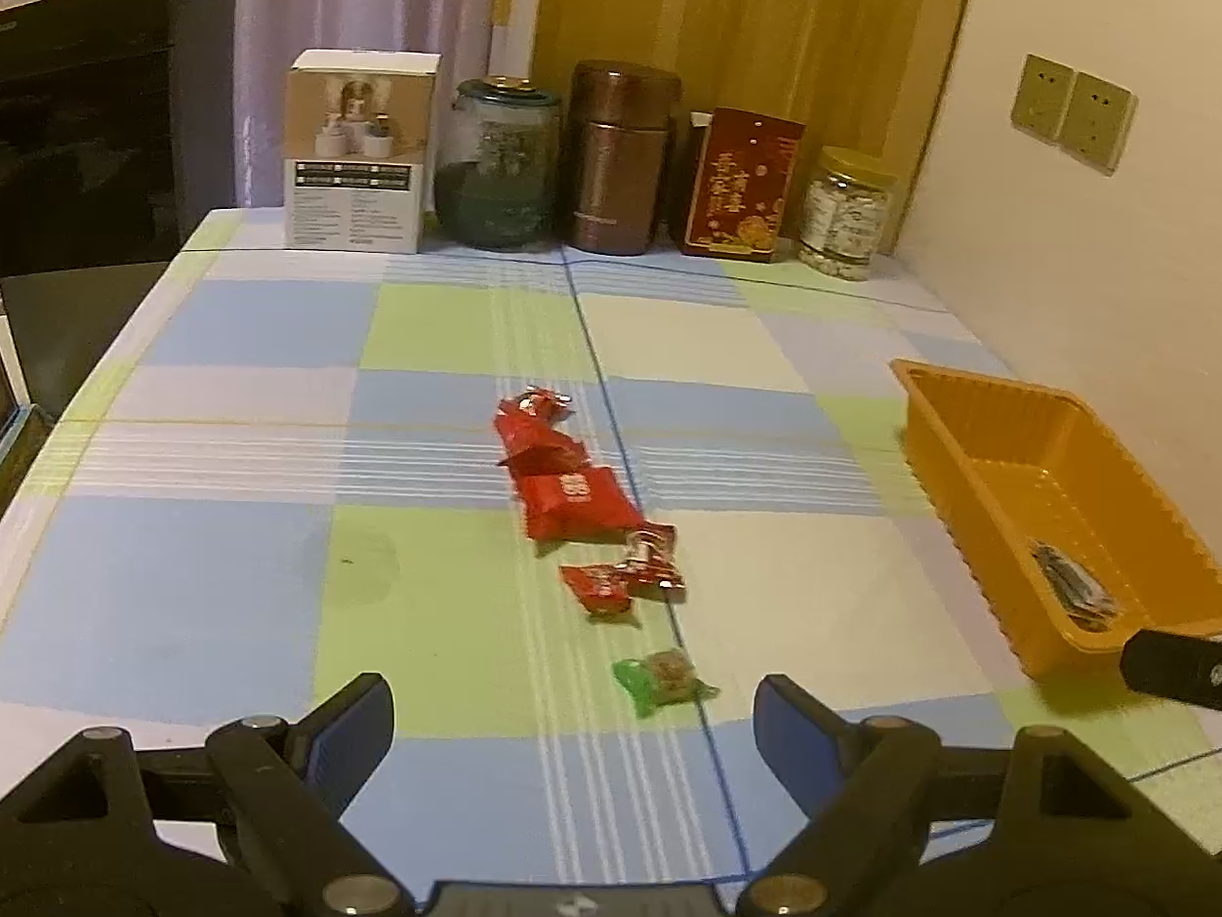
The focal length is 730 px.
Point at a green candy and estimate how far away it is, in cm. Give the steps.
Pixel: (660, 680)
Edge pixels: (624, 690), (696, 672)
Span in the image = √((696 − 624)² + (690 − 672)²) = 74 px
True span ≈ 3.4 cm
Depth = focal length × true span / span in the image = 730 × 3.4 / 74 = 33.5 cm
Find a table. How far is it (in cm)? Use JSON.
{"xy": [224, 437], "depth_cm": 42.5}
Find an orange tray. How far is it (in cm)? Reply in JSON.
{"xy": [935, 418], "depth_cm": 43.7}
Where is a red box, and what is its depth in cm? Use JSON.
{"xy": [742, 183], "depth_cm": 69.7}
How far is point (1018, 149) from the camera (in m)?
0.62
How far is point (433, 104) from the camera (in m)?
0.58
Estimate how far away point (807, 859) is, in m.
0.07
